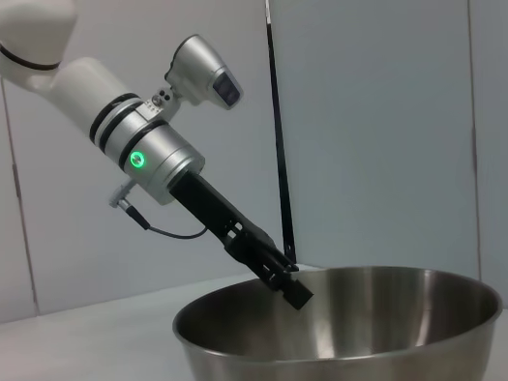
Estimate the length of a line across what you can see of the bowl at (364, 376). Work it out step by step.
Real size ≈ 17.7 cm
Edges: (191, 365), (486, 365)
Size in the image = 486 - 191 = 295 px
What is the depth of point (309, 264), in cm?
100.4
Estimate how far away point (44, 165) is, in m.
0.813
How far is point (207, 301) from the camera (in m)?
0.455
